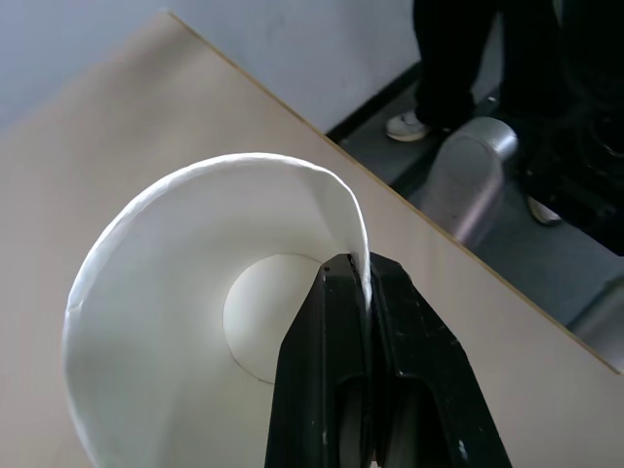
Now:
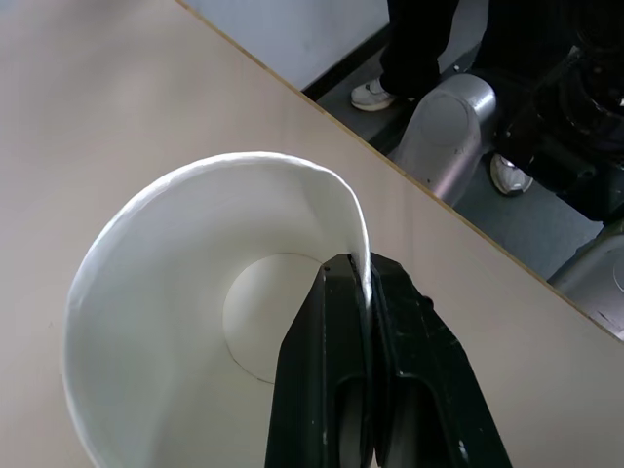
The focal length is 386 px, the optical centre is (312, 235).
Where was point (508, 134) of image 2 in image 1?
[529, 173]
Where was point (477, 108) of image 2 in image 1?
[498, 149]
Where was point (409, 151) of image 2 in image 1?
[434, 188]
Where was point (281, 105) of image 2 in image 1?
[313, 150]
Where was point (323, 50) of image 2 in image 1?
[358, 85]
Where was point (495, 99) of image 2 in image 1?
[517, 140]
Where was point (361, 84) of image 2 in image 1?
[396, 115]
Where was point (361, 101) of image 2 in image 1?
[396, 132]
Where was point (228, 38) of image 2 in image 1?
[268, 90]
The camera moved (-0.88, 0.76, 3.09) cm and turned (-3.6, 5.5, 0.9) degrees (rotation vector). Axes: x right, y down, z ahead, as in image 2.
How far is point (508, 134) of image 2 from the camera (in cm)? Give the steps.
Same point in image 1: (529, 173)
Lens distortion: small
With the camera's turn undone = (529, 173) rotated by (3.6, -5.5, -0.9) degrees = (484, 148)
Parallax in x = 484 - 508 = -24 px
Pixels from centre = 484 - 312 = 172 px
Depth = (focal length × move right - pixels from centre × move ahead) / parallax = (386 × (-0.88) - 172 × 3.09) / (-24) = (-339.68 - 531.48) / (-24) = -871.16 / (-24) = 36.3 cm
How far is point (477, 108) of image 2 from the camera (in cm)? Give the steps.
Same point in image 1: (498, 149)
Lens distortion: small
With the camera's turn undone = (498, 149) rotated by (3.6, -5.5, -0.9) degrees = (455, 125)
Parallax in x = 455 - 477 = -22 px
Pixels from centre = 455 - 312 = 143 px
Depth = (focal length × move right - pixels from centre × move ahead) / parallax = (386 × (-0.88) - 143 × 3.09) / (-22) = (-339.68 - 441.87) / (-22) = -781.55 / (-22) = 35.5 cm
